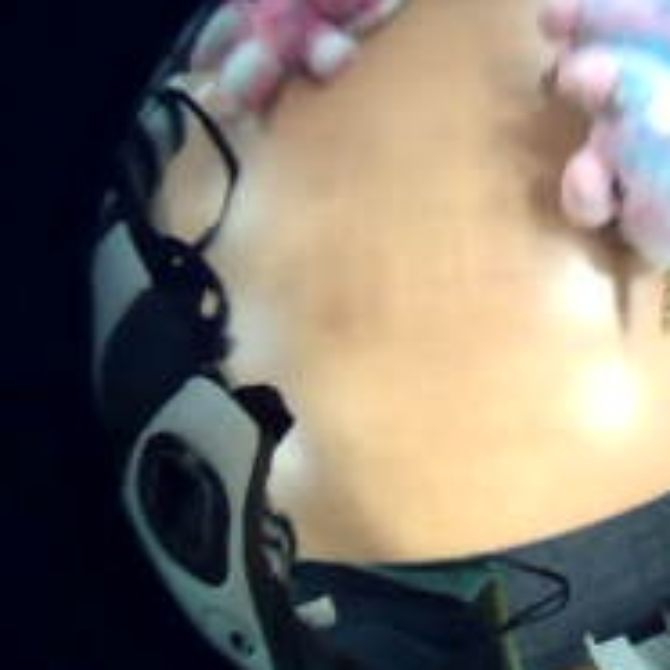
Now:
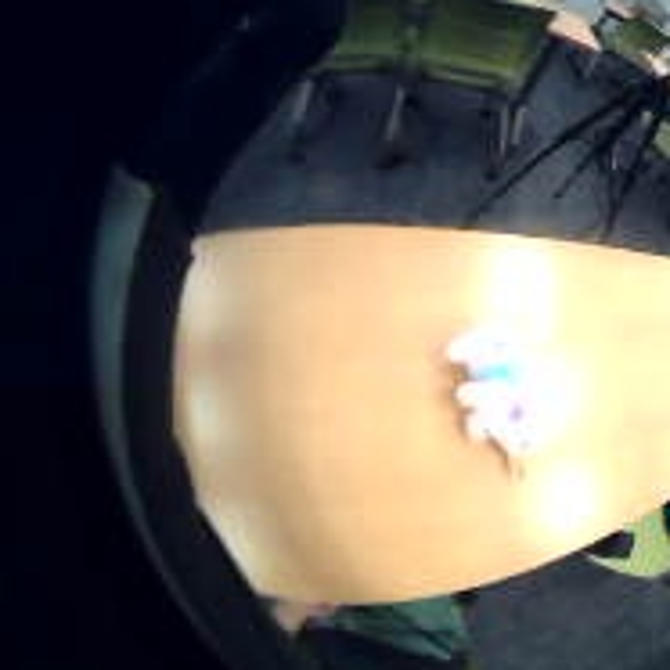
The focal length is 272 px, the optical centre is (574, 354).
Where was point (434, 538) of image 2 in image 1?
[459, 448]
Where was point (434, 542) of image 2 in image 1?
[459, 457]
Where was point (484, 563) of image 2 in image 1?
[568, 501]
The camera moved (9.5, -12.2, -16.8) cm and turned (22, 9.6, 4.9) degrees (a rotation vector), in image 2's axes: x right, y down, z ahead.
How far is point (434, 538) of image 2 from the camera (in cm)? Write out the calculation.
Match in image 1: (459, 448)
Lens distortion: too large to triangulate
Estimated depth ≈ 25.1 cm
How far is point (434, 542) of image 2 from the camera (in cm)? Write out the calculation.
Match in image 1: (459, 457)
Lens distortion: too large to triangulate
Estimated depth ≈ 24.9 cm
